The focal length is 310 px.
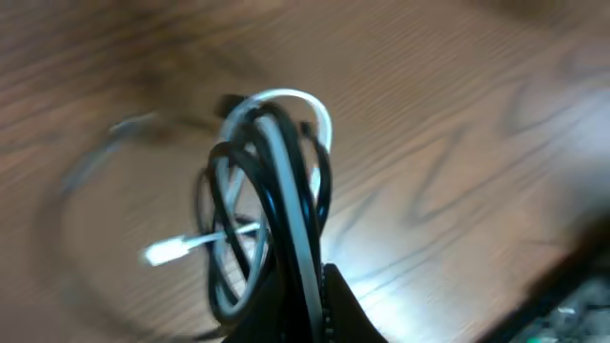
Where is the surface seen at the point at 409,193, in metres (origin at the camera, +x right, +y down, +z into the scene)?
(0.097, 0.021, 0.295)

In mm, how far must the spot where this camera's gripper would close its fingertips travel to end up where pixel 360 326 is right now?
38

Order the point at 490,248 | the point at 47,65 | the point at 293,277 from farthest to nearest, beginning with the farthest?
the point at 490,248, the point at 47,65, the point at 293,277

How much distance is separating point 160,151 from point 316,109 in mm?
134

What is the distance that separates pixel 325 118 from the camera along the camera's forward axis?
0.898 feet

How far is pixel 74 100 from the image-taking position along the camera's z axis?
0.232m

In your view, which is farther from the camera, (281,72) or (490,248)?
(490,248)

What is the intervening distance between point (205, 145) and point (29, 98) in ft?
0.423

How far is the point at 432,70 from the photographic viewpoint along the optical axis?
0.293m

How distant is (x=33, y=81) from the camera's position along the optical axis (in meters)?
0.226

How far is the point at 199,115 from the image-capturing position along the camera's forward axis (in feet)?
0.825

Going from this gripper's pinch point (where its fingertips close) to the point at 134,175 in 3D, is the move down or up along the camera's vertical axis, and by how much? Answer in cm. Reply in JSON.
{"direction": "up", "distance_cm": 3.1}

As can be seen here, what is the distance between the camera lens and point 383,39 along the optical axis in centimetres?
28.1

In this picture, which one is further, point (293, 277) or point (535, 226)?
point (535, 226)

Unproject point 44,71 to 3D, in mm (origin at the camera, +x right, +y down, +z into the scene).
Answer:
(-195, -74, 227)

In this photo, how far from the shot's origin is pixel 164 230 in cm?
25.1

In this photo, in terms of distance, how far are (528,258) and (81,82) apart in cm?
45.1

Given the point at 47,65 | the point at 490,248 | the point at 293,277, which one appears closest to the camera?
the point at 293,277

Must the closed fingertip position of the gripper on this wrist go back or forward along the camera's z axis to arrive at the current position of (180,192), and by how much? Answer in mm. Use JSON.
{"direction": "forward", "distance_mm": 156}

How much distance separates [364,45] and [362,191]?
0.132 meters

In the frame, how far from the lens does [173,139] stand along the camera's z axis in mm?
248

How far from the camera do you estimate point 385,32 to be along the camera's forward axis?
0.922ft

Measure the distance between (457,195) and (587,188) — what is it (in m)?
0.167

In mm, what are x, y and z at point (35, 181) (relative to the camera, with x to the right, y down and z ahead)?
(-204, 7, 230)

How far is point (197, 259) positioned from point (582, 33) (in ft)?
1.477

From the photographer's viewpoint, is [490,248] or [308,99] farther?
[490,248]

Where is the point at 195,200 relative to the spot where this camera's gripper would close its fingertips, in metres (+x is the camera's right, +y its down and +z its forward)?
(-0.091, -0.010, 0.159)
